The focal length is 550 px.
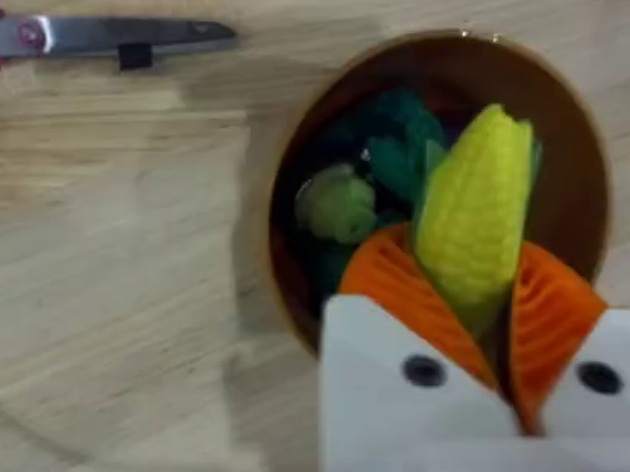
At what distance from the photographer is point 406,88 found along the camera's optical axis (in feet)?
0.841

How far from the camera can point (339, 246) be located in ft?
0.796

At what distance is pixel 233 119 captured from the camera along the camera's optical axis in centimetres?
29.5

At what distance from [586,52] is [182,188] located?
0.250m

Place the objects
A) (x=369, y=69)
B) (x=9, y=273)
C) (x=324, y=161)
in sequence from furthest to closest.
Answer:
(x=9, y=273) → (x=324, y=161) → (x=369, y=69)

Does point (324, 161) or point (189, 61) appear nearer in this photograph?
point (324, 161)

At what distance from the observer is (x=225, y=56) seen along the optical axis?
29.3cm

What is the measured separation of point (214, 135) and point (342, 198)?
9.5 cm

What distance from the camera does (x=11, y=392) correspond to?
0.904 feet

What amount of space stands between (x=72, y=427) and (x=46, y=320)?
56 mm

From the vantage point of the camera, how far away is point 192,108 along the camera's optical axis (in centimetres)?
29.0

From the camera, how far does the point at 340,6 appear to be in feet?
0.999

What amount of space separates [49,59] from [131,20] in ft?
0.150

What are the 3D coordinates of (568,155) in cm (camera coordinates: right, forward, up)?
(10.7, 23.4, 3.4)

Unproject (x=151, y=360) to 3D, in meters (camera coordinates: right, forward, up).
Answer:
(-0.086, 0.288, -0.065)

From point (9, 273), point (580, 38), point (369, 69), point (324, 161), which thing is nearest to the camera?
point (369, 69)

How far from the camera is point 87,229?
11.06 inches

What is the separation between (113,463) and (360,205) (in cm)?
18.8

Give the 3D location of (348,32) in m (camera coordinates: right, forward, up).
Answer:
(0.018, 0.306, 0.111)

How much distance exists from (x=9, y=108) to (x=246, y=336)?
0.165 m

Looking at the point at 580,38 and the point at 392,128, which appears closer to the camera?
the point at 392,128

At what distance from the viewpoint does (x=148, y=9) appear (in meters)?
0.286

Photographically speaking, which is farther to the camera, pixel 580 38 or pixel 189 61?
pixel 580 38
